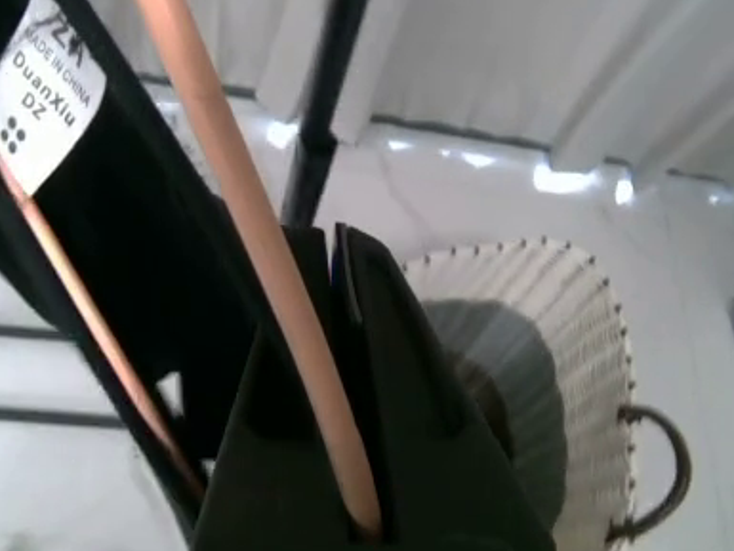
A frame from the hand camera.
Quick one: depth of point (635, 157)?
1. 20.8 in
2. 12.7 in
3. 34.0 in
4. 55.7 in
4.
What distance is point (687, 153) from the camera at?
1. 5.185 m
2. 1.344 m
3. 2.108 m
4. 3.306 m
2.
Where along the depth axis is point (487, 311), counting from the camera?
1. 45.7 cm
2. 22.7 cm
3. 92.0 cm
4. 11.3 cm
3.
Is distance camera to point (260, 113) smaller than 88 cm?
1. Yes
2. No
2.
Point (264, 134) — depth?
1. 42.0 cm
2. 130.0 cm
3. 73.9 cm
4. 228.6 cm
2.
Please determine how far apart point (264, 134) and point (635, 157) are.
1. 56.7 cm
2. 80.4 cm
2.
